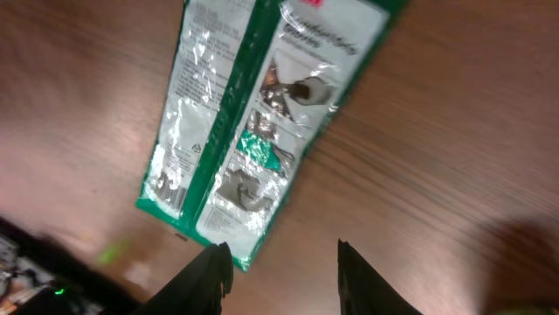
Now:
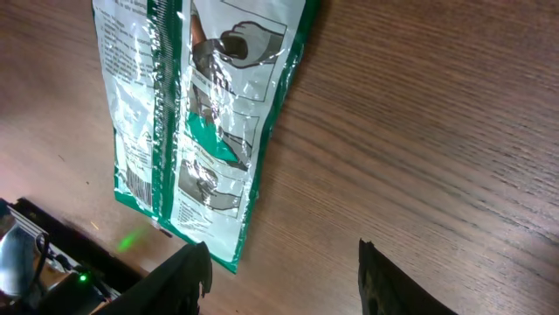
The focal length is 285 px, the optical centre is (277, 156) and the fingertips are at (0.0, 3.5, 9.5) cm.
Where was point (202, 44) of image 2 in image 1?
[275, 86]
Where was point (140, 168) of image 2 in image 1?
[180, 175]
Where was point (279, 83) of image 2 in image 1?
[324, 118]
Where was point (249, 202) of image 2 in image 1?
[278, 205]
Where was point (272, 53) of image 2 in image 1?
[326, 99]
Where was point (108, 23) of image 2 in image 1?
[191, 59]
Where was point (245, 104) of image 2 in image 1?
[299, 129]
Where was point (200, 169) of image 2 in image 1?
[244, 176]
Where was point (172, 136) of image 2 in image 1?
[222, 149]
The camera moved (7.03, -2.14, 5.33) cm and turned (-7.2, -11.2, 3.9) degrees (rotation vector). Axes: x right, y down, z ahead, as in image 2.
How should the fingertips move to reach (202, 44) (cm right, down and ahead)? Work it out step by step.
Match in image 1: (275, 86)
Lens distortion: small
Without the rotation = (275, 86) rotated by (7.2, 11.2, -3.9) degrees = (326, 43)
Parallax in x = 326 - 202 = 124 px
Pixels from centre = 326 - 277 = 49 px
Depth = (focal length * move right - pixels from centre * move ahead) / parallax = (285 * 7.03 - 49 * 5.33) / 124 = (2003.55 - 261.17) / 124 = 1742.38 / 124 = 14.1 cm
Right of the camera = (x - centre x) * depth / focal length = (202 - 277) * 14.1 / 285 = -3.7 cm
Down from the camera = (y - centre y) * depth / focal length = (44 - 156) * 14.1 / 285 = -5.5 cm
From the fingertips = (right, down, depth) - fingertips = (-3.7, -5.5, 14.1) - (0.0, 3.5, 9.5) = (-3.7, -9.0, 4.6) cm
Between the fingers? no
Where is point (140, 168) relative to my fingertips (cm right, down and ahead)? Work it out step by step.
Match in image 1: (180, 175)
Lens distortion: small
Without the rotation = (180, 175) rotated by (7.2, 11.2, -3.9) degrees = (239, 143)
Parallax in x = 239 - 140 = 99 px
Pixels from centre = 239 - 277 = -38 px
Depth = (focal length * move right - pixels from centre * move ahead) / parallax = (285 * 7.03 - (-38) * 5.33) / 99 = (2003.55 - (-202.54)) / 99 = 2206.09 / 99 = 22.3 cm
Right of the camera = (x - centre x) * depth / focal length = (140 - 277) * 22.3 / 285 = -10.7 cm
Down from the camera = (y - centre y) * depth / focal length = (168 - 156) * 22.3 / 285 = 0.9 cm
From the fingertips = (right, down, depth) - fingertips = (-10.7, 0.9, 22.3) - (0.0, 3.5, 9.5) = (-10.7, -2.6, 12.8) cm
Between the fingers? no
